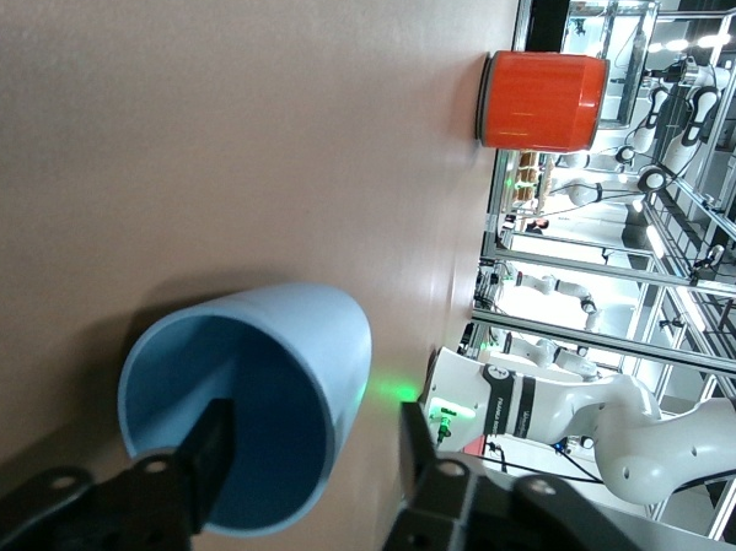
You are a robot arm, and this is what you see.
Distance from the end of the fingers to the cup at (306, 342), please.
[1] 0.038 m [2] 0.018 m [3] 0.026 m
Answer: 1
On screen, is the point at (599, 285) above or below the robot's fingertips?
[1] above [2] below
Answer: 1
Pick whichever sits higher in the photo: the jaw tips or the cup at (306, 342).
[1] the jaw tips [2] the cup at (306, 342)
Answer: 2
